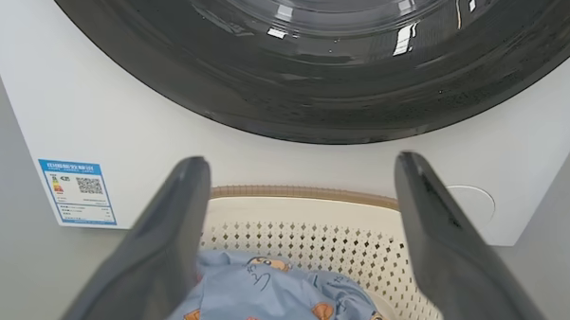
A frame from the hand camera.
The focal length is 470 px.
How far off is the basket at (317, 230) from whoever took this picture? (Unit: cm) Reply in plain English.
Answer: Roughly 54.3 cm from the viewpoint.
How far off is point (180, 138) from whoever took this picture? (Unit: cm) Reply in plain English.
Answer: Roughly 49.1 cm from the viewpoint.
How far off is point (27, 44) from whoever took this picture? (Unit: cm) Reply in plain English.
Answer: Roughly 41.6 cm from the viewpoint.
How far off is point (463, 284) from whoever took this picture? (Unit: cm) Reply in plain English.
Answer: Roughly 7.7 cm from the viewpoint.
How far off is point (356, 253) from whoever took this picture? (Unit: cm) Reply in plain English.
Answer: Roughly 55.0 cm from the viewpoint.
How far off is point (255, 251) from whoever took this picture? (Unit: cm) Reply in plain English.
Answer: Roughly 55.4 cm from the viewpoint.
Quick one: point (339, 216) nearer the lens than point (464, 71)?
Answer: No.
